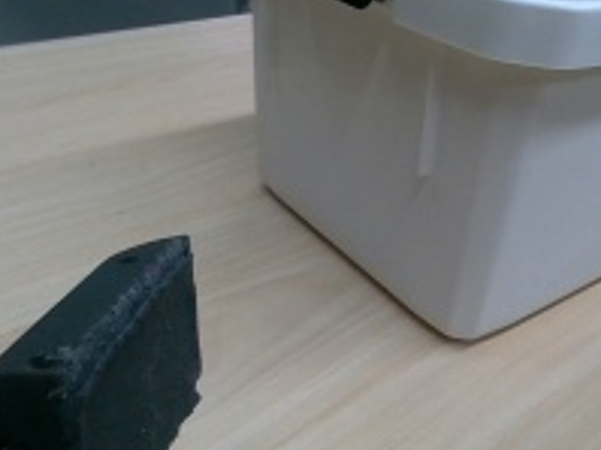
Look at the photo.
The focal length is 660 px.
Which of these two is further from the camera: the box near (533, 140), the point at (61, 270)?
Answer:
the point at (61, 270)
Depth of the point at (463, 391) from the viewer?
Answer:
23.5 cm
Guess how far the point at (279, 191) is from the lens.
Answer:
33.5 cm
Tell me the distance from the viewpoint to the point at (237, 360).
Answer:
24.9 cm
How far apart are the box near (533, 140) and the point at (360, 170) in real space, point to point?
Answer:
8.1 cm
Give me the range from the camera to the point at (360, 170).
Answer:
26.8 cm
